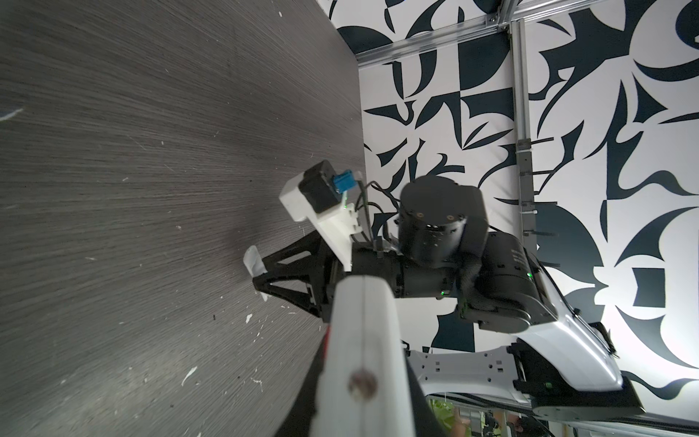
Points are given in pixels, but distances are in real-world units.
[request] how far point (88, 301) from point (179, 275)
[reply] approx. 6.0 centimeters
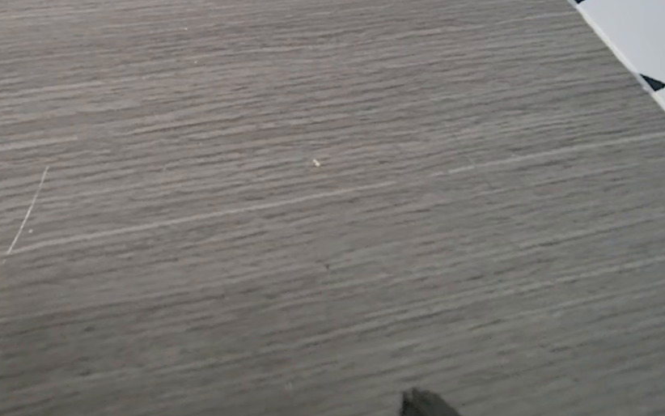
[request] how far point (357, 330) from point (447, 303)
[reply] approx. 3.0 centimeters
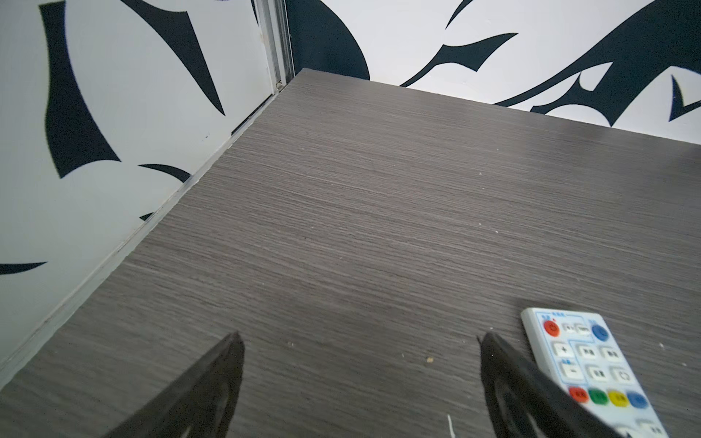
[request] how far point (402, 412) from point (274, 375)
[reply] approx. 7.8 centimeters
